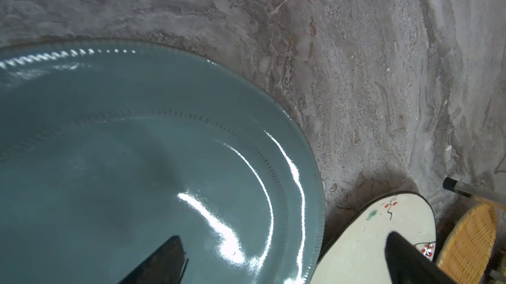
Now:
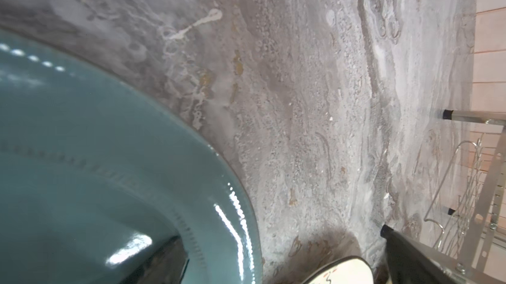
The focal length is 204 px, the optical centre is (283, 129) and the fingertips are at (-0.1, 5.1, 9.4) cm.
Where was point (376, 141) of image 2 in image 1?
[435, 91]
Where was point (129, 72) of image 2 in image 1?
[250, 39]
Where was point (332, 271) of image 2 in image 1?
[393, 204]
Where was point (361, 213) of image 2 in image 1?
[421, 161]
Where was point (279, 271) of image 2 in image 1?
[348, 197]
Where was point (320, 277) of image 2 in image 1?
[381, 204]
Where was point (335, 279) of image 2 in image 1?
[396, 212]
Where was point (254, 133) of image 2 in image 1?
[326, 81]
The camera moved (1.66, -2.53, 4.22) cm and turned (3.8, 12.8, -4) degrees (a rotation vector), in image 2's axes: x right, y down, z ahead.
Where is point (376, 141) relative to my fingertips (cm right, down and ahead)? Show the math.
In image 1: (435, 91)
Lens distortion: small, but non-square pixels can throw off triangulation
Depth by eye ≈ 22.0 cm
Right of the camera = (x − centre x) × depth ÷ focal length = (376 − 283) × 22.0 ÷ 204 = 10.0 cm
Down from the camera = (y − centre y) × depth ÷ focal length = (141 − 129) × 22.0 ÷ 204 = 1.3 cm
From the fingertips = (right, down, depth) − fingertips = (10.0, 1.3, 22.0) − (-0.1, 5.1, 9.4) = (10.1, -3.8, 12.6) cm
Between the fingers? no
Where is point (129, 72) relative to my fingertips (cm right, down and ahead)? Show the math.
In image 1: (250, 39)
Lens distortion: small
Corrected for the turn = (250, 39) rotated by (-3.8, -12.8, 4) degrees = (209, 46)
Shift in x = 209 − 129 = 80 px
Pixels from centre = 209 − 283 = -74 px
Depth = (focal length × move right − pixels from centre × move ahead) ÷ shift = (204 × 1.66 − (-74) × 4.22) ÷ 80 = (338.64 − (-312.28)) ÷ 80 = 650.92 ÷ 80 = 8.1 cm
Right of the camera ≈ -6.1 cm
Down from the camera ≈ -2.1 cm
From the fingertips = (right, down, depth) − fingertips = (-6.1, -2.1, 8.1) − (-0.1, 5.1, 9.4) = (-6.0, -7.2, -1.3) cm
Between the fingers? no
